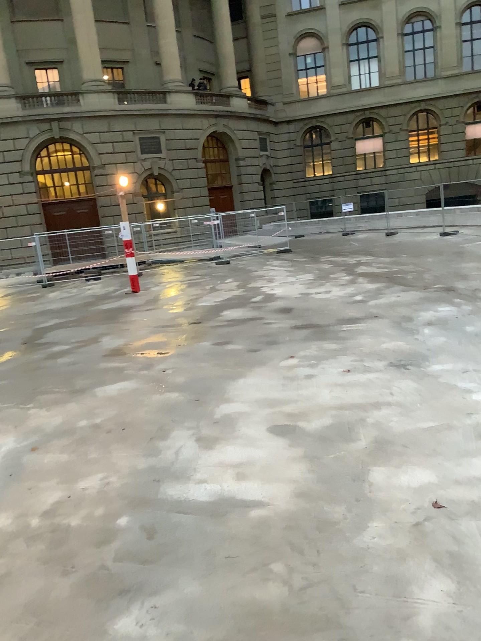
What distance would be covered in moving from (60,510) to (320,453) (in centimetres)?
184

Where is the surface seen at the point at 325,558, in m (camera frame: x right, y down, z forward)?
(0.46, 1.29, 2.81)

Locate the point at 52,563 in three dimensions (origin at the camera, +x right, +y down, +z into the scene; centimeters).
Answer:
(-107, 143, 304)

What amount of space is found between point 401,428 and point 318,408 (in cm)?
79

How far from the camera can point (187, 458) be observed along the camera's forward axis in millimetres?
4062

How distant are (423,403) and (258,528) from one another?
201cm

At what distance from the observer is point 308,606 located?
2.50 metres

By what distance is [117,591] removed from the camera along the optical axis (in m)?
2.76

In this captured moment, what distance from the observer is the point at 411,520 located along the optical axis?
9.82ft

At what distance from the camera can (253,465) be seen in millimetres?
3830

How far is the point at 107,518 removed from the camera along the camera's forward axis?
11.2ft

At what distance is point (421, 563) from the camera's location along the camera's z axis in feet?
8.79

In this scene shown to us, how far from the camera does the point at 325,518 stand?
3.13 m

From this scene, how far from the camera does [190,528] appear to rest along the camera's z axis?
3.20 meters

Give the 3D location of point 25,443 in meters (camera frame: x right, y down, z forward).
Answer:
(-1.87, 1.13, 4.64)

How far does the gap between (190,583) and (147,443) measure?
1.75 metres
